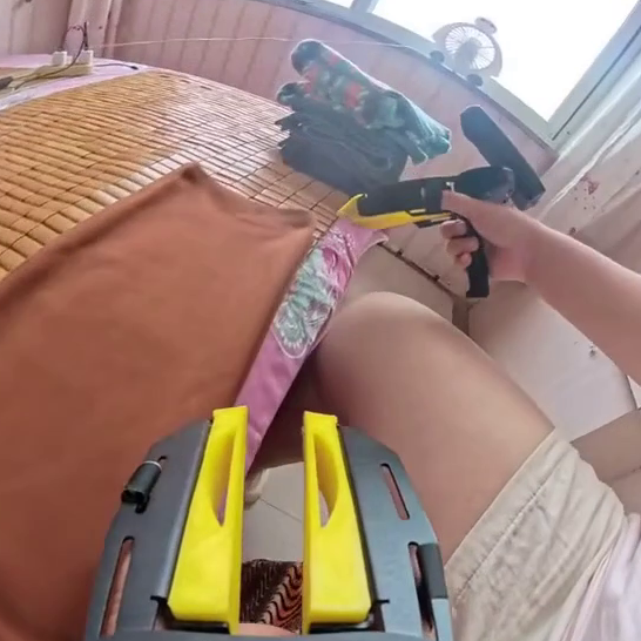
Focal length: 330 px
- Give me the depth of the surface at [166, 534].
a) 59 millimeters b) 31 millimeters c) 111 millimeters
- a
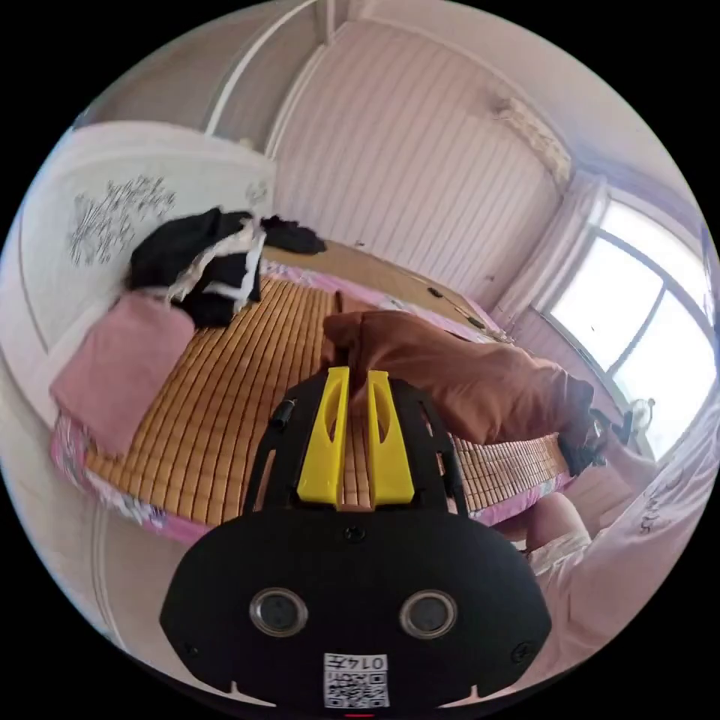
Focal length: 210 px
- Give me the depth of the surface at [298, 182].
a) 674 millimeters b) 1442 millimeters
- b
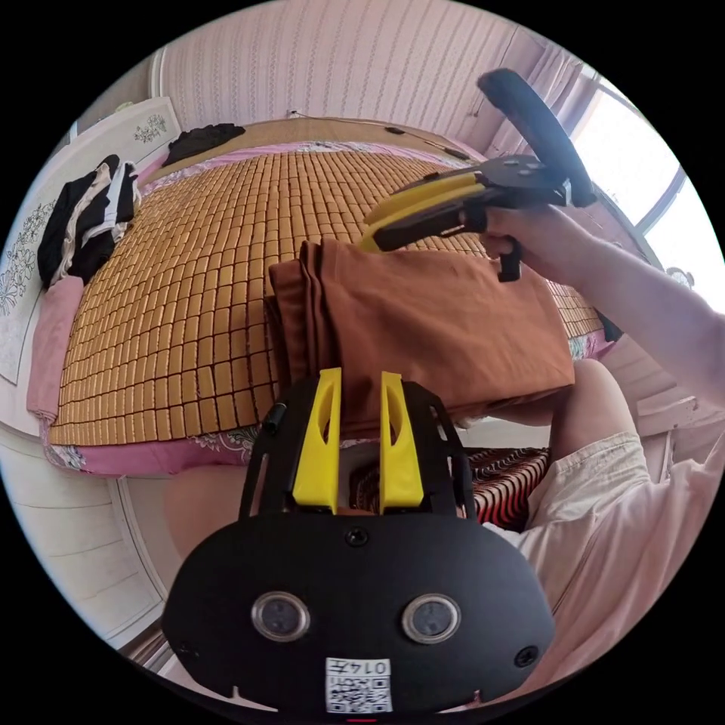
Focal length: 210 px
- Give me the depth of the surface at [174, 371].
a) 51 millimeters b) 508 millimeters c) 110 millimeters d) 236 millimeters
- d
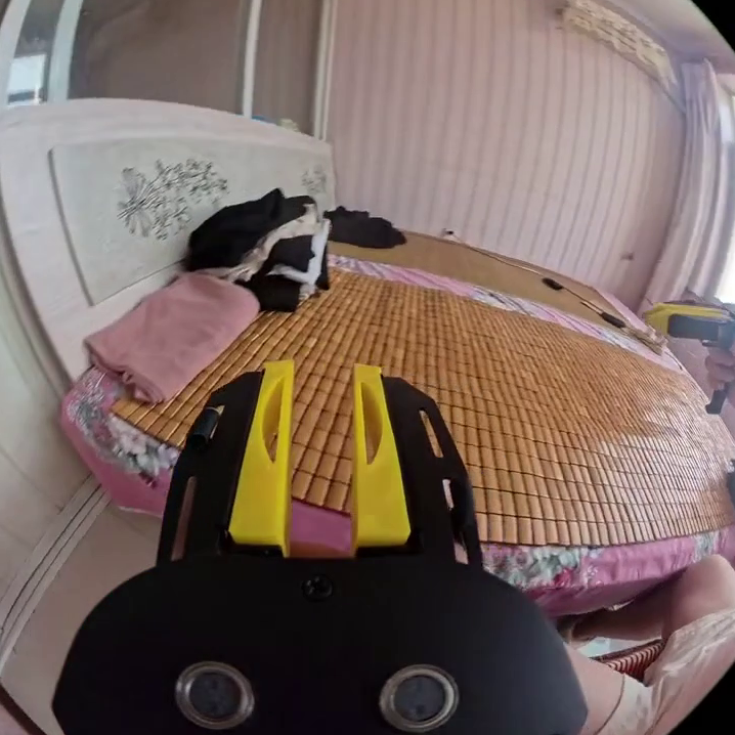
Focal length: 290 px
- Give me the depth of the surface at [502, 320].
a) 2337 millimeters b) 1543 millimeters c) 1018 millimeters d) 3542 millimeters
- c
